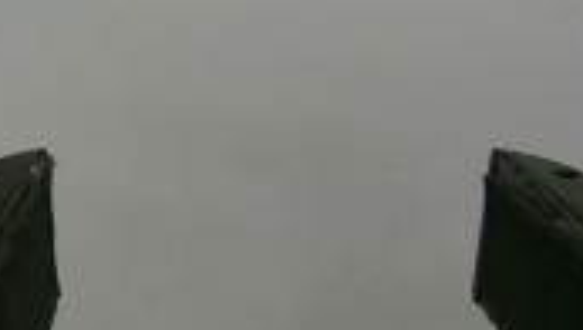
Q1. Tell me the distance from the viewpoint to point (321, 264). (in cm) Just the number.
A1. 16.6

Q2. Tell me the distance from the viewpoint to point (200, 254). (in cm) Just the number.
A2. 16.7

Q3. Tell me the distance from the viewpoint to point (520, 92). (in cm) Just the number.
A3. 19.5

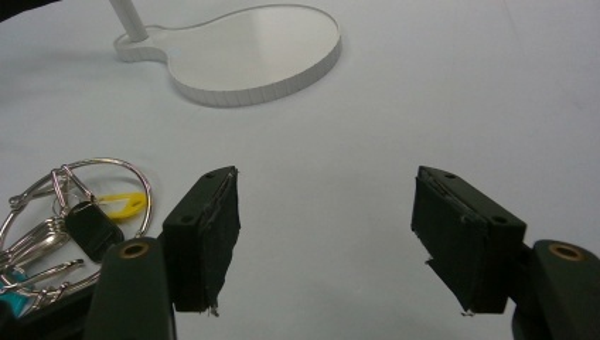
Q4. Tell me the distance from the viewpoint to point (129, 105). (in cm) Just the number.
A4. 27.9

Q5. Tell me the distance from the viewpoint to point (205, 191). (in cm) Just the number.
A5. 8.4

Q6. Tell me the distance from the viewpoint to point (82, 301). (in cm) Just the number.
A6. 6.3

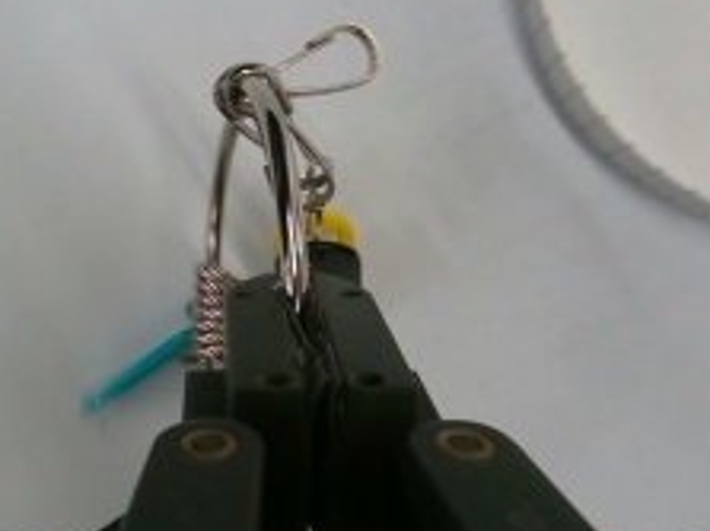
Q7. Tell me the distance from the viewpoint to point (469, 484). (in cm) Just the number.
A7. 6.6

Q8. Tell me the distance from the viewpoint to point (49, 205). (in cm) Just the number.
A8. 21.3

Q9. Tell me the distance from the viewpoint to point (584, 408). (in cm) Just the number.
A9. 21.4

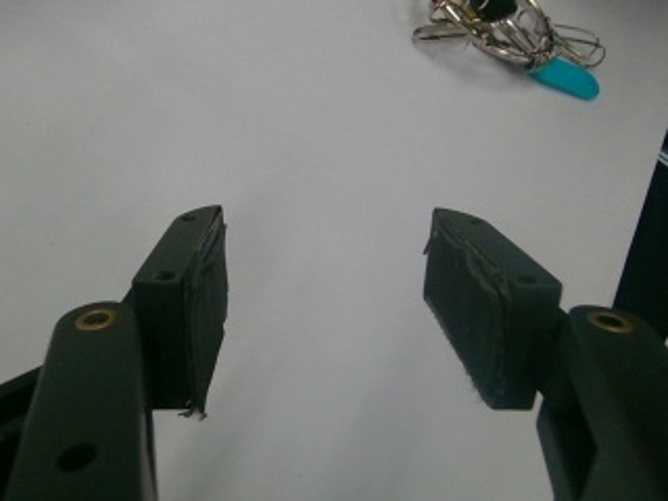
Q10. Tell me the distance from the viewpoint to point (99, 117). (in cm) Just the number.
A10. 18.2

Q11. Tell me the distance from the viewpoint to point (652, 364). (in cm) Just the number.
A11. 6.8

Q12. Tell me the distance from the viewpoint to point (191, 86). (in cm) Just the number.
A12. 20.0

